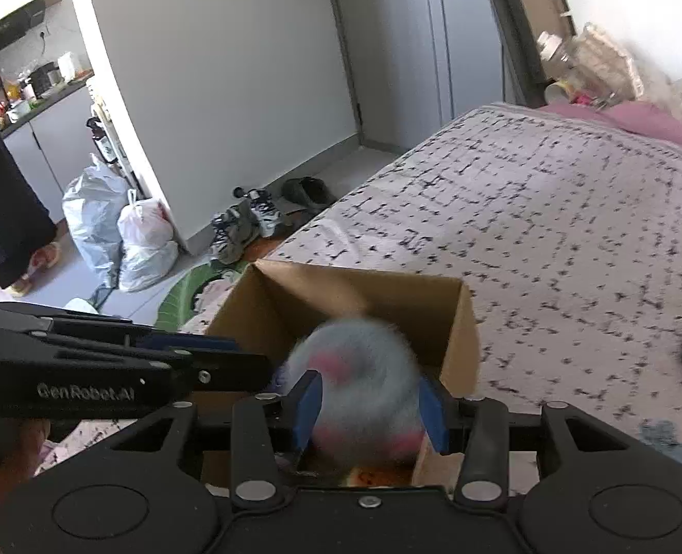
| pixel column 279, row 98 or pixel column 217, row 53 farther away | pixel column 279, row 98 |
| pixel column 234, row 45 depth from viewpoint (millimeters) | 1130 |
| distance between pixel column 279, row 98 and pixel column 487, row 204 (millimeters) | 1192 |
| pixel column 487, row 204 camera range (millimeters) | 413 |
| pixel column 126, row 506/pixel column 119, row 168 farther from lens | pixel column 119, row 168 |
